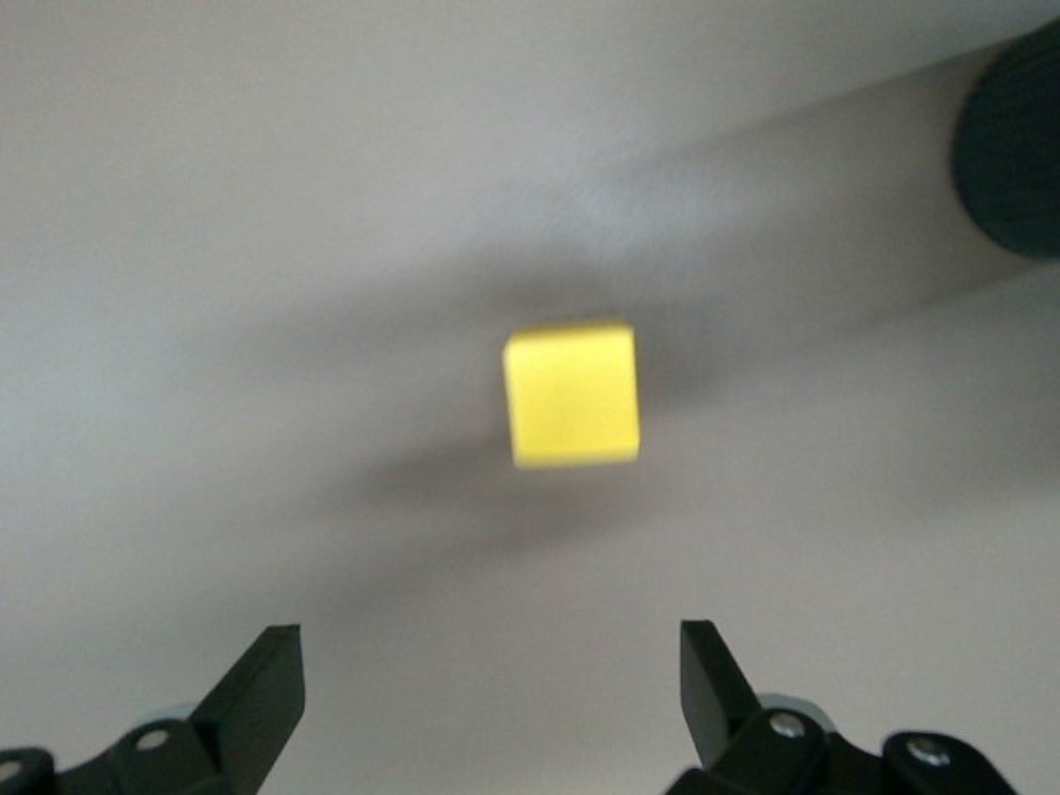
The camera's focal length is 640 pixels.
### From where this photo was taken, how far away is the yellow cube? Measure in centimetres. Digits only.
25

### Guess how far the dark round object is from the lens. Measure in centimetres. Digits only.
24

